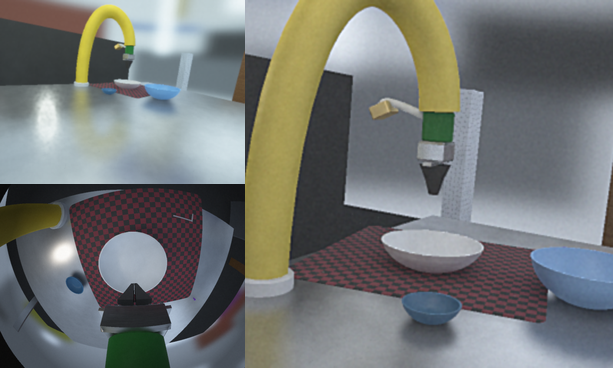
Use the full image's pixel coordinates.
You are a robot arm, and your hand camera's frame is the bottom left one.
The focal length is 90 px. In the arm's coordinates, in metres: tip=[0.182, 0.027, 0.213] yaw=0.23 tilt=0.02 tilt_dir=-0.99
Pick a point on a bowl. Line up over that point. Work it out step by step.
Bowl: at (132, 261)
Where the gripper would land: (132, 259)
Offset right in the image ≈ -0.001 m
Offset up in the image ≈ -0.007 m
Image right, in the arm's axes = (cos(yaw), sin(yaw)) = (cos(0.23), sin(0.23)) = (0.974, 0.228)
Image up, in the arm's axes = (-sin(yaw), cos(yaw)) = (-0.228, 0.974)
Move = offset right × image right + offset up × image up = -0.001 × (0.974, 0.228) + (-0.007) × (-0.228, 0.974) = (0.001, -0.007) m
New position = tip + move = (0.182, 0.027) + (0.001, -0.007) = (0.183, 0.020) m
Length of the move = √(0.001² + (-0.007)²) = 0.007 m
Already lined up (within 0.02 m)? 0.007 < 0.02, so yes
